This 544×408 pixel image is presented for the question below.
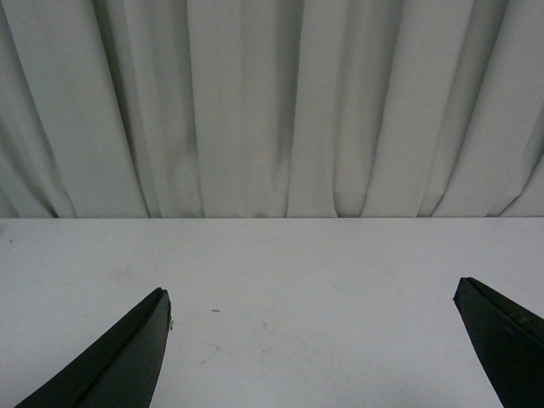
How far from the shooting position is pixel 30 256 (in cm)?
51.8

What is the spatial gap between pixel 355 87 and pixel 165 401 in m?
0.44

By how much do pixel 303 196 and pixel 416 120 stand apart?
0.20 metres

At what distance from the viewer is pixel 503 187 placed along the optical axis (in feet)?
1.83

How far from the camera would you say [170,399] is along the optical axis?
1.079ft

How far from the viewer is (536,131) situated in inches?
20.41

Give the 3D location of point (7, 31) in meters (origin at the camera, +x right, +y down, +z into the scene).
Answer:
(-0.334, -0.218, 0.447)

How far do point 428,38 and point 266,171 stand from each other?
0.28 metres

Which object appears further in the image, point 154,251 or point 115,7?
point 154,251

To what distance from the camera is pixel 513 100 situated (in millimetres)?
474

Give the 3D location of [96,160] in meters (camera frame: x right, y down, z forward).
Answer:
(-0.263, -0.066, 0.531)

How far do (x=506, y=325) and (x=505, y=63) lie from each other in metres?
0.49

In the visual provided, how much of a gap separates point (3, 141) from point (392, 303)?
1.976 feet

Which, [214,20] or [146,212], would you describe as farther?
[146,212]

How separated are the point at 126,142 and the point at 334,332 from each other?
0.39 meters

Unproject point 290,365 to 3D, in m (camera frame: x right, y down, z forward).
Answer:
(0.019, 0.166, 0.361)

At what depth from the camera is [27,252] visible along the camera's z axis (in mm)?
528

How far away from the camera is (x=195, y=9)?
1.357 feet

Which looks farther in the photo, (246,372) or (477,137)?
(477,137)

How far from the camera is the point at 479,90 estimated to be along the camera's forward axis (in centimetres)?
49.0

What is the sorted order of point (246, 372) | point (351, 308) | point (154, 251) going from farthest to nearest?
point (154, 251) > point (351, 308) > point (246, 372)

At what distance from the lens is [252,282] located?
0.47 metres

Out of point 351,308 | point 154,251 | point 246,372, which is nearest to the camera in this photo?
point 246,372
